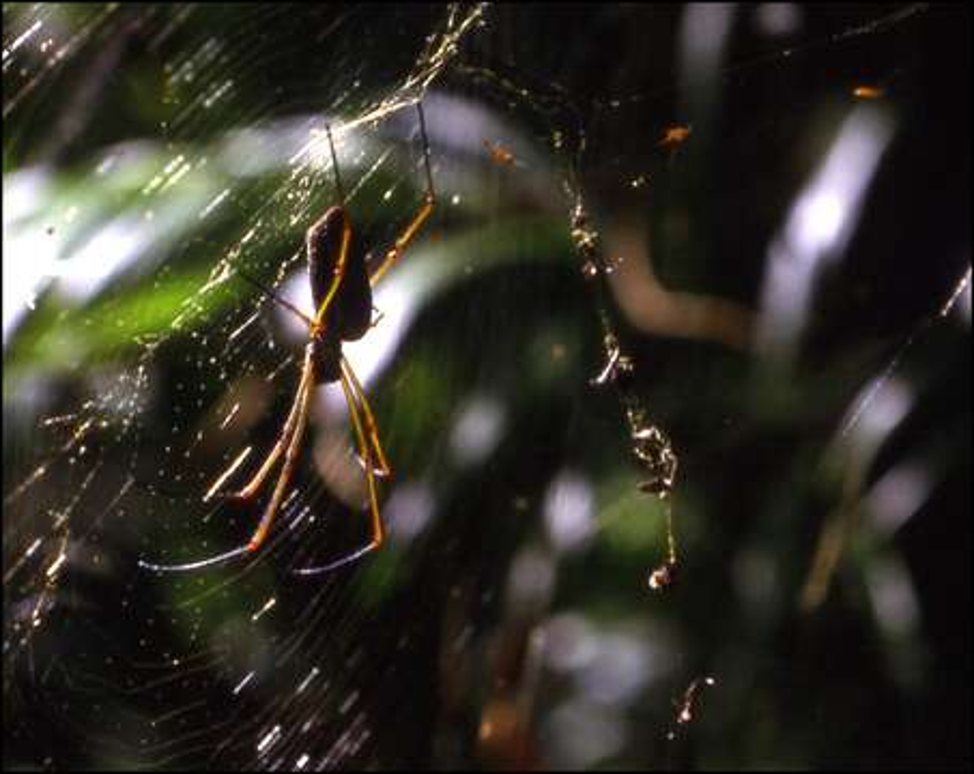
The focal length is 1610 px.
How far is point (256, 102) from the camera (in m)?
0.427
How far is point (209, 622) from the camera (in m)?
0.358
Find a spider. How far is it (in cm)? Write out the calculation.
Location: (325, 366)
Edge pixels: (252, 551), (420, 104)
Size in pixels = √((420 - 252)² + (551 - 104)²) = 478 px
True size ≈ 8.8 cm
Distance from the camera = focal length × true size / size in pixels = 1610 × 8.8 / 478 = 29.6 cm
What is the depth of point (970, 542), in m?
0.436
